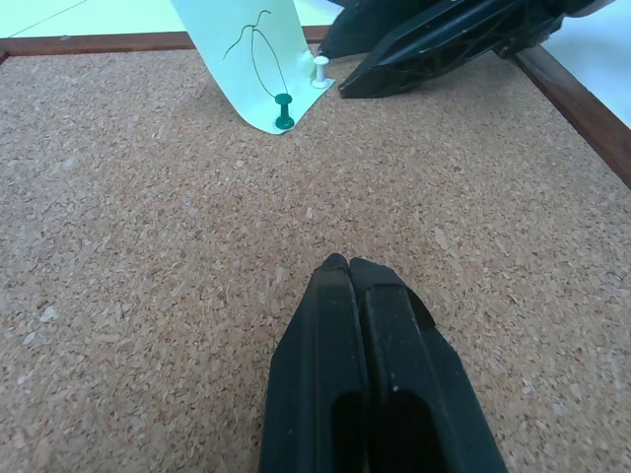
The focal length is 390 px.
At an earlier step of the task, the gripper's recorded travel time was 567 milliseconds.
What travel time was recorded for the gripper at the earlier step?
The recorded travel time was 567 milliseconds.
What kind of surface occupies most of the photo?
Most of the photo is occupied by a brown, speckled cork surface with a dark wooden frame.
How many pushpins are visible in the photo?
Two pushpins.
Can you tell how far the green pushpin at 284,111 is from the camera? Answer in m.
0.155 meters
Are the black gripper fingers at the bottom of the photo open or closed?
The black gripper fingers at the bottom of the photo are closed.
